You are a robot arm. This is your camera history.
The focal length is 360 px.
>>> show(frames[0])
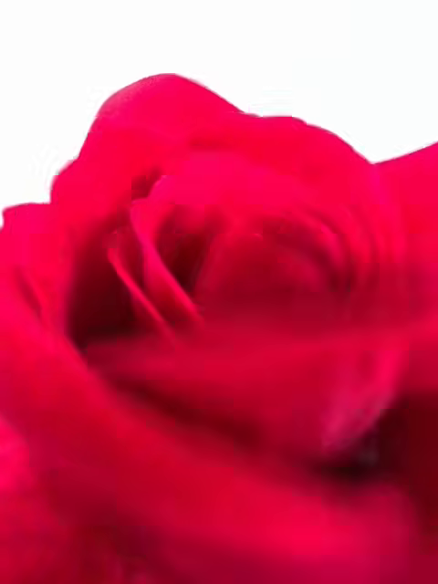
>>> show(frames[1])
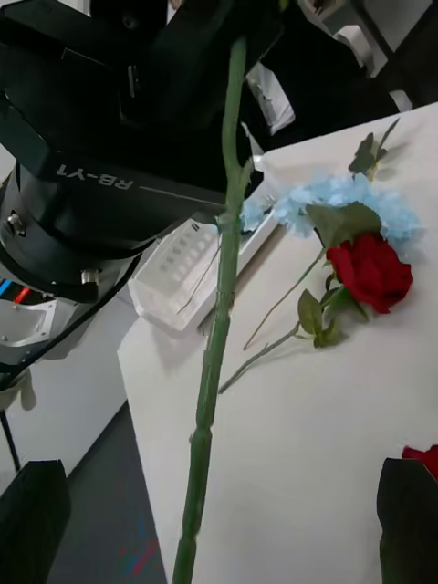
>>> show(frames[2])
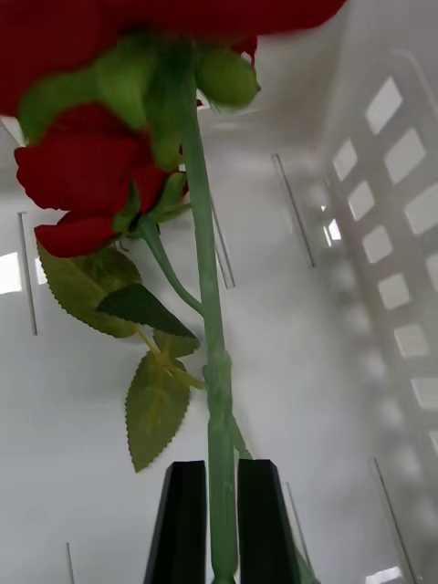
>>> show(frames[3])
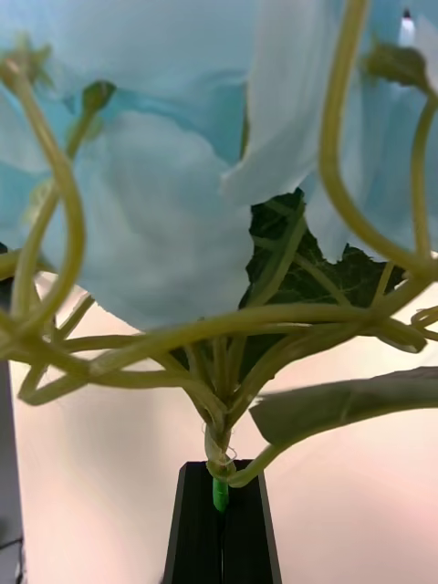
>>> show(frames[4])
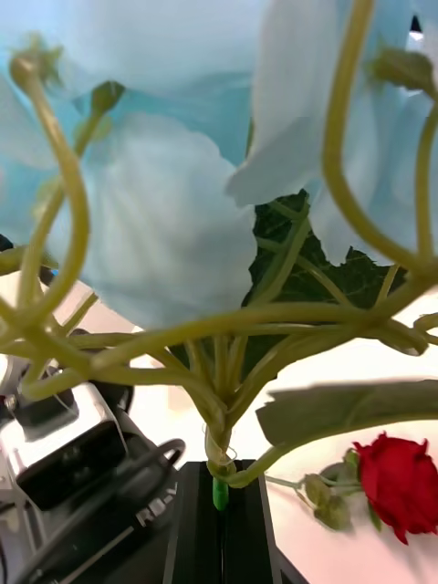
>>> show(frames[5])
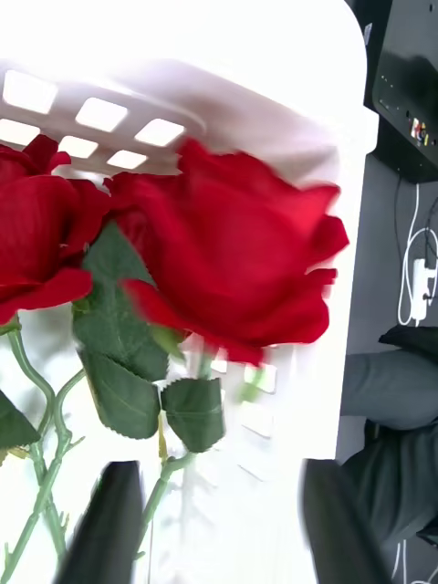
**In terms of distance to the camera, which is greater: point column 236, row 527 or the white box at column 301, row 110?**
Point column 236, row 527

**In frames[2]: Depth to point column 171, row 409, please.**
0.189m

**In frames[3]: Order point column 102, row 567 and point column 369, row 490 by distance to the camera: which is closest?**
Point column 369, row 490

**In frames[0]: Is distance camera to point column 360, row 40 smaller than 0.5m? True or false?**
True

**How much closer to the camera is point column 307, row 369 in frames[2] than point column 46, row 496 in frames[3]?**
0.292m

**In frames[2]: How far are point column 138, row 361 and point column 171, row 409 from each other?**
0.031m

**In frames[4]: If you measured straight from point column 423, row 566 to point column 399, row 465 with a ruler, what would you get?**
0.088m

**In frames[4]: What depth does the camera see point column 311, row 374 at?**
0.505m

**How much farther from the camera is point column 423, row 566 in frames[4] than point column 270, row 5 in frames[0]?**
0.098m

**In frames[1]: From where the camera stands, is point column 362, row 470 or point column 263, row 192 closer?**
Point column 362, row 470

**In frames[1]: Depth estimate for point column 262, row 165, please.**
0.652m

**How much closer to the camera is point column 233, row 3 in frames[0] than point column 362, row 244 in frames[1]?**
0.180m

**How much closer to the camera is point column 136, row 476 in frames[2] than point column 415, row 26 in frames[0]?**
0.076m

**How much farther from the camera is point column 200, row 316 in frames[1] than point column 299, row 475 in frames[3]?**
0.353m

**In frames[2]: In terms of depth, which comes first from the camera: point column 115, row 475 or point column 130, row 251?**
Point column 115, row 475

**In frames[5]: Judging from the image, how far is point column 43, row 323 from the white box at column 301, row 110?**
0.165m

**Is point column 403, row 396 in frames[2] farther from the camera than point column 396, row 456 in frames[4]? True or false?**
False

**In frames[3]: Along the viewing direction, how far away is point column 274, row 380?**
0.368m

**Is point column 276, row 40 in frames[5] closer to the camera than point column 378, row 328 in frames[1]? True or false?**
True

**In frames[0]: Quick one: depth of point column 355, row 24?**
0.232m

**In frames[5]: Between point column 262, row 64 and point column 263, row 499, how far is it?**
0.296m

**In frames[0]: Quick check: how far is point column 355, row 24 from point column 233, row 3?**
0.093m

